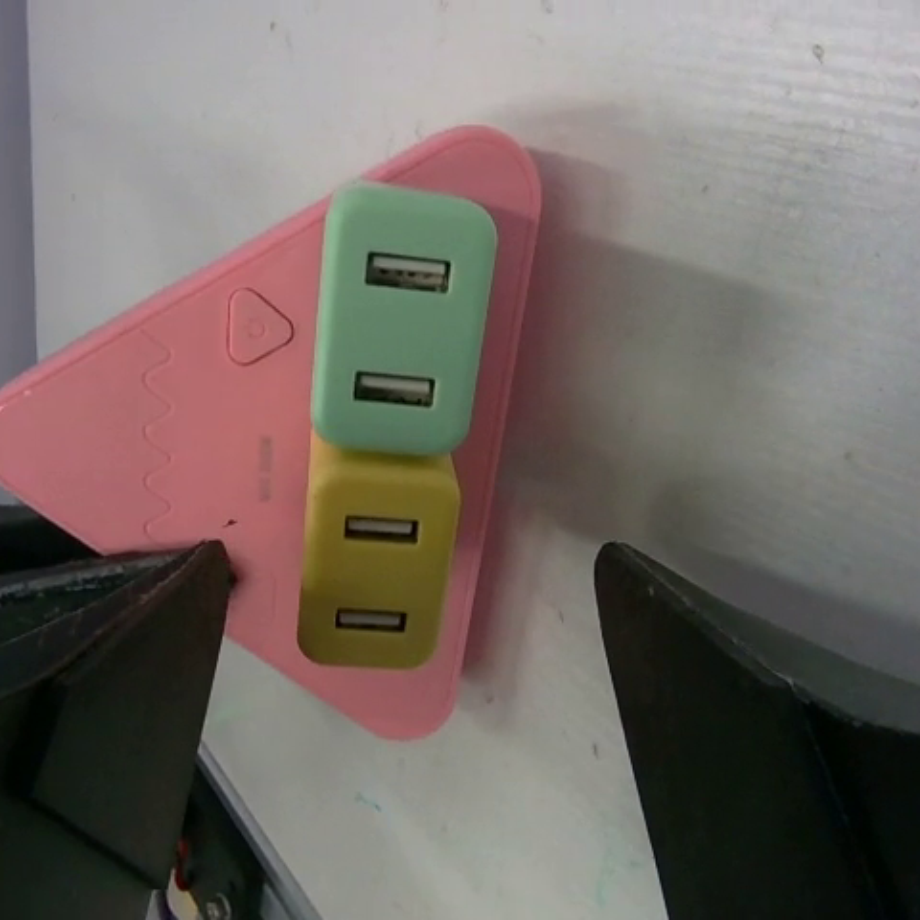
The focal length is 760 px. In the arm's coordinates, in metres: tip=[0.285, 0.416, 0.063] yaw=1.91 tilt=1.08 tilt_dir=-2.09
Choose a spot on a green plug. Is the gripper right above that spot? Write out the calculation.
Green plug: at (399, 336)
Spot straight below the gripper: (410, 562)
Gap right in the image: about 0.019 m
Gap up in the image: about 0.043 m
Image right, in the arm's axes = (cos(yaw), sin(yaw)) = (cos(1.91), sin(1.91)) = (-0.333, 0.943)
Image up, in the arm's axes = (-sin(yaw), cos(yaw)) = (-0.943, -0.333)
Move = gap right * image right + gap up * image up = 0.019 * (-0.333, 0.943) + 0.043 * (-0.943, -0.333) = (-0.047, 0.004) m
New position = tip + move = (0.285, 0.416) + (-0.047, 0.004) = (0.238, 0.420) m
Distance to move = sqrt((-0.047)^2 + 0.004^2) = 0.047 m
Lined up (within 0.02 m)? 0.047 >= 0.02, so no
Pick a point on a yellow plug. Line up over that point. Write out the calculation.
Yellow plug: at (378, 564)
Spot straight below the gripper: (410, 562)
Gap right in the image: about 0.011 m (as if seen from straight overhead; perspective puts the point's pixel left of the landing spot)
Gap up in the image: about 0.005 m
Image right, in the arm's axes = (cos(yaw), sin(yaw)) = (cos(1.91), sin(1.91)) = (-0.333, 0.943)
Image up, in the arm's axes = (-sin(yaw), cos(yaw)) = (-0.943, -0.333)
Move = gap right * image right + gap up * image up = 0.011 * (-0.333, 0.943) + 0.005 * (-0.943, -0.333) = (-0.008, 0.009) m
New position = tip + move = (0.285, 0.416) + (-0.008, 0.009) = (0.277, 0.425) m
Distance to move = sqrt((-0.008)^2 + 0.009^2) = 0.012 m
Lined up to begin with (within 0.02 m)? 0.012 < 0.02, so yes
